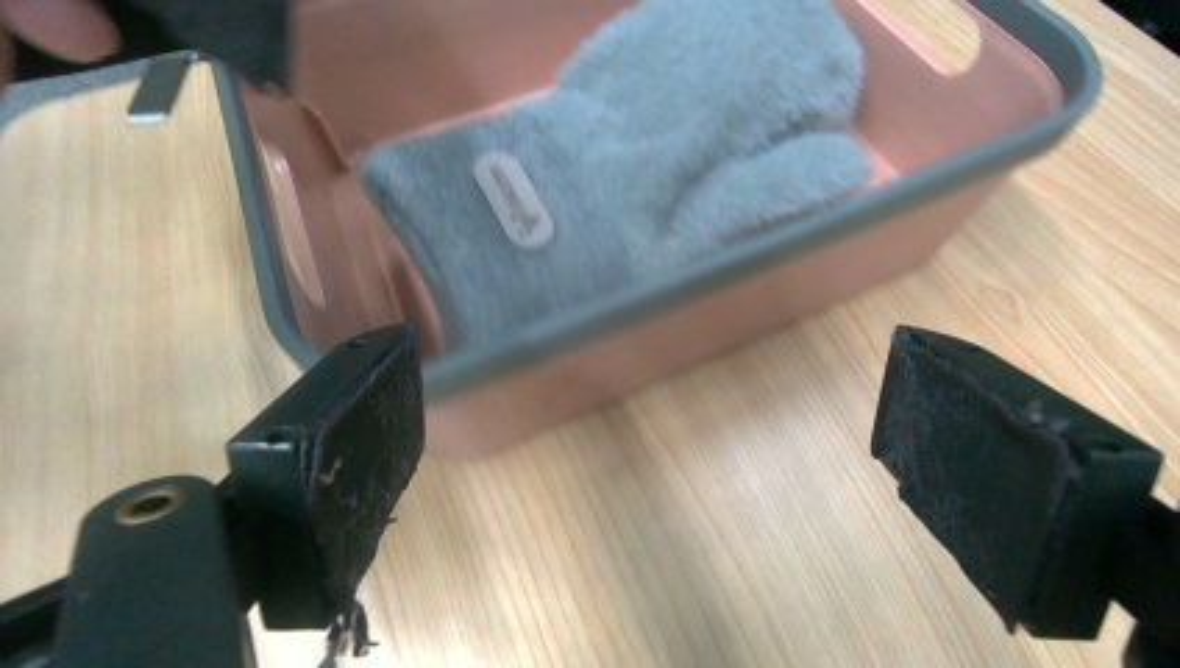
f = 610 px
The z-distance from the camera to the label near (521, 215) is 20 centimetres.
